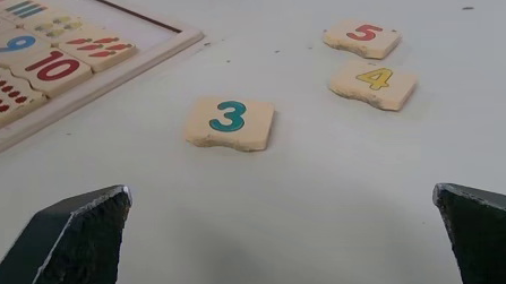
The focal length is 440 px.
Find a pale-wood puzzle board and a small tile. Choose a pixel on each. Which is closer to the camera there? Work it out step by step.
Pale-wood puzzle board: pixel (157, 37), depth ≈ 24.9 cm
Small tile: pixel (236, 123), depth ≈ 18.7 cm
Comparison: 18.7 < 24.9
Closer to the camera: small tile
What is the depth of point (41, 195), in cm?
16.7
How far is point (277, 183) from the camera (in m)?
0.17
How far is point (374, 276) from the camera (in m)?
0.13
